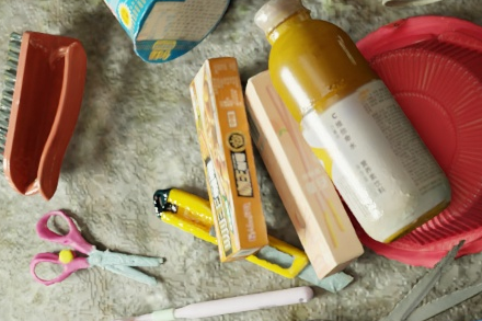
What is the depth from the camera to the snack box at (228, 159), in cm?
80.7
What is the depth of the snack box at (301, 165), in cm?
78.6
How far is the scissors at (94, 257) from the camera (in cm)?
90.9
